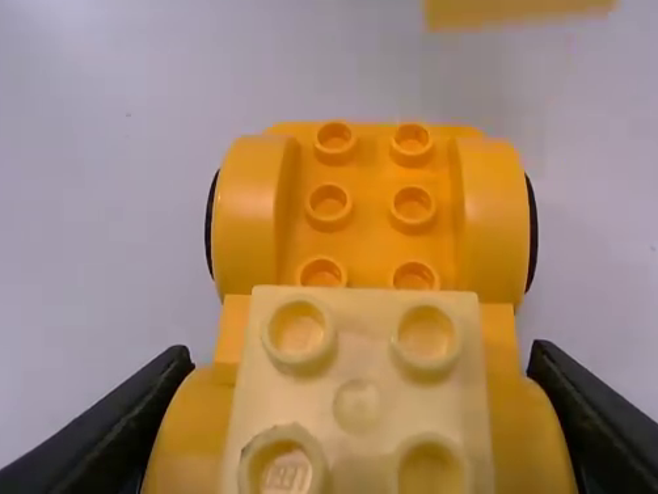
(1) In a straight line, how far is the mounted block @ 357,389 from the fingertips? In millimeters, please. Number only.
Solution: 31
